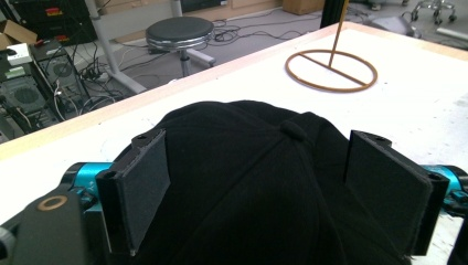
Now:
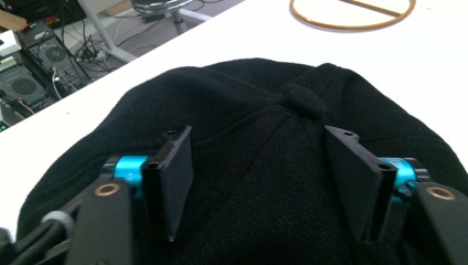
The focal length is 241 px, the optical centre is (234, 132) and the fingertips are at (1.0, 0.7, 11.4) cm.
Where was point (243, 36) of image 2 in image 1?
[246, 84]
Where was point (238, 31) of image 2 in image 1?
[243, 79]
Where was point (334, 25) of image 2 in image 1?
[317, 85]
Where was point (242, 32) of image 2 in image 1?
[246, 80]
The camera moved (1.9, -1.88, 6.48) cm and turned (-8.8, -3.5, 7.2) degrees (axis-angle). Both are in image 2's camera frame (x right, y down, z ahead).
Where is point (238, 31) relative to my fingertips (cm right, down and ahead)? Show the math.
Same point in image 1: (243, 79)
Lens distortion: small
Corrected for the turn = (243, 79) rotated by (8.8, 3.5, -7.2) degrees = (249, 37)
Disparity in x = 249 - 238 = 11 px
Pixels from centre = 249 - 234 = 15 px
Depth = (focal length * move right - pixels from centre * move ahead) / disparity = (241 * 1.9 - 15 * 6.48) / 11 = (457.9 - 97.2) / 11 = 360.7 / 11 = 32.8 cm
Right of the camera: about 0.7 cm
Down from the camera: about -13.9 cm
From the fingertips = (right, down, depth) - fingertips = (0.7, -13.9, 32.8) - (1.0, 0.7, 11.4) = (-0.3, -14.6, 21.4) cm
Between the fingers? no
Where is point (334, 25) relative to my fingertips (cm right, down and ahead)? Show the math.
Same point in image 1: (317, 85)
Lens distortion: small
Corrected for the turn = (317, 85) rotated by (8.8, 3.5, -7.2) degrees = (329, 32)
Disparity in y = 32 - 25 = 7 px, too small to triangulate
Estimated depth: about 29.4 cm
Right of the camera: about 12.4 cm
Down from the camera: about -13.1 cm
From the fingertips = (right, down, depth) - fingertips = (12.4, -13.1, 29.4) - (1.0, 0.7, 11.4) = (11.4, -13.8, 18.0) cm
Between the fingers? no
